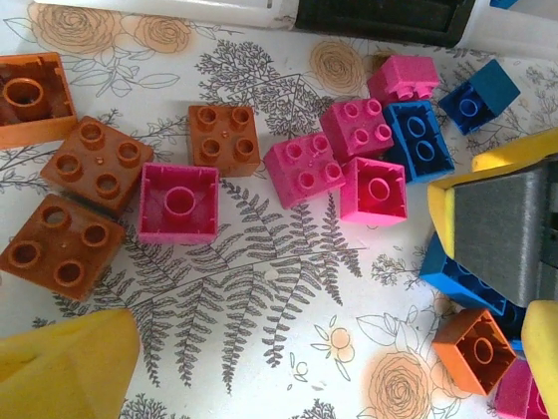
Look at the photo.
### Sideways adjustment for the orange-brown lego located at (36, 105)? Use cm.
Left 11.8 centimeters

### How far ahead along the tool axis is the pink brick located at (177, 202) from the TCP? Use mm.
80 millimeters

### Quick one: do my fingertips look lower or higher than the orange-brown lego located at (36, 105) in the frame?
Lower

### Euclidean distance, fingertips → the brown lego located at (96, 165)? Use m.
0.124 meters

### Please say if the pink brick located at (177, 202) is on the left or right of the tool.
Left

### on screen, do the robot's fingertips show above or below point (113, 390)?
Above

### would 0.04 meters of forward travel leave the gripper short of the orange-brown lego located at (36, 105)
Yes

